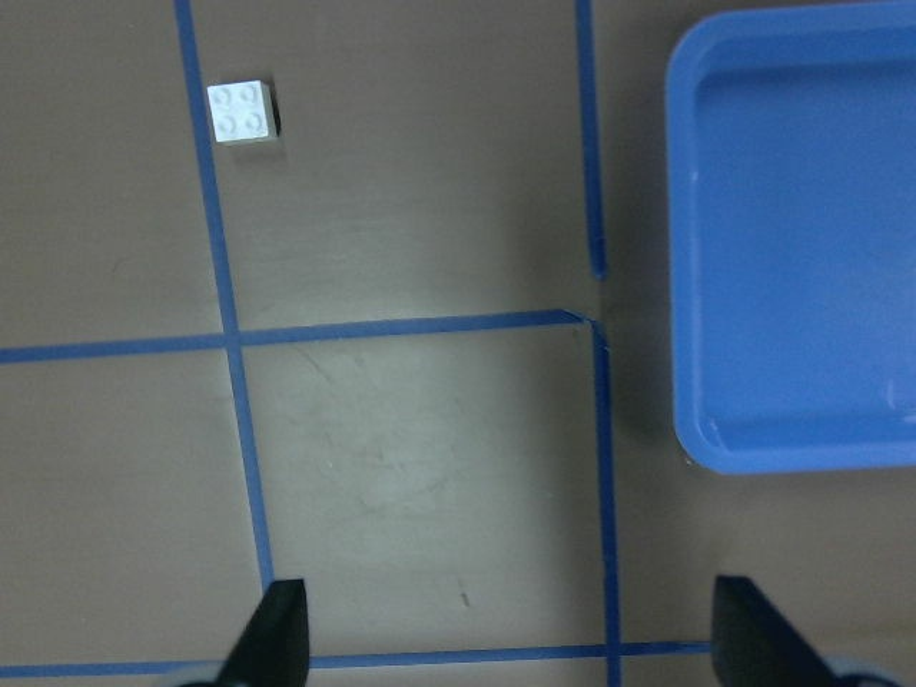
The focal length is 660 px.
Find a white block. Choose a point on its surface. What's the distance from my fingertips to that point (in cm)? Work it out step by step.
Where the fingertips would meet: pixel (513, 584), depth ≈ 16.0 cm
White block: pixel (239, 106), depth ≈ 39.0 cm
Ahead = object depth − fingertip depth = 39.0 − 16.0 = 23.0 cm
Right of the fingertips ≈ -14.3 cm
Down from the fingertips ≈ -19.8 cm
Straight-line distance = √(ahead² + right² + down²) = √(23.0² + (-14.3)² + (-19.8)²) = 33.5 cm
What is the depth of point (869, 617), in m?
0.461
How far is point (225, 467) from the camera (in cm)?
45.5
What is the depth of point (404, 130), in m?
0.408
